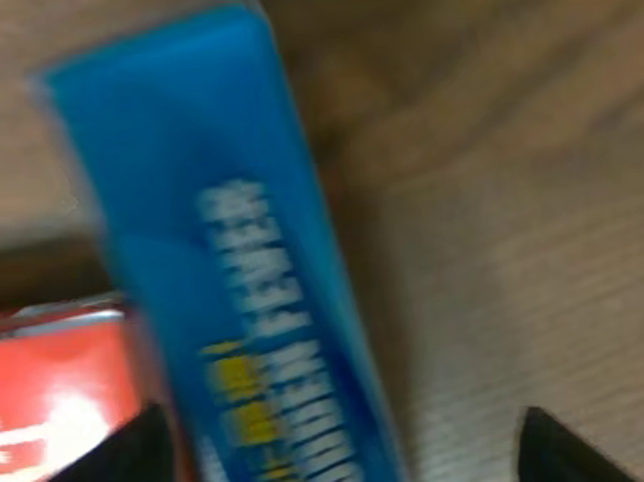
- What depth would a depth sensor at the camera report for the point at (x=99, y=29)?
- 15.5 cm
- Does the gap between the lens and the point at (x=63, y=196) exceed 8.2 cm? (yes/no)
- yes
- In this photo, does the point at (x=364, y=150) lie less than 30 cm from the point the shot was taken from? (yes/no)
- yes
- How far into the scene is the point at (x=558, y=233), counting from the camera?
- 17.0 cm
